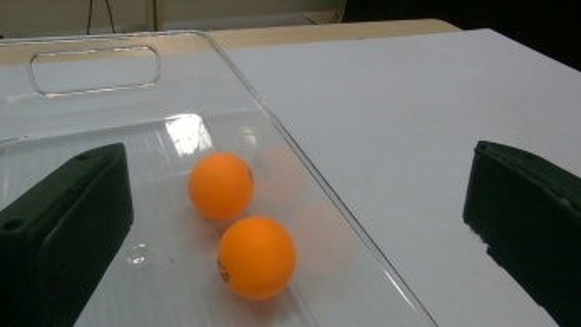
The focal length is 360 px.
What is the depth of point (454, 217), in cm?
26.6
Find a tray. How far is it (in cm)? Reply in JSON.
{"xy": [171, 106], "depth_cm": 32.3}
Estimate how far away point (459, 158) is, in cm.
32.4
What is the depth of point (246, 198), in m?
0.213
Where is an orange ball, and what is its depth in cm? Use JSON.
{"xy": [257, 249], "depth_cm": 17.5}
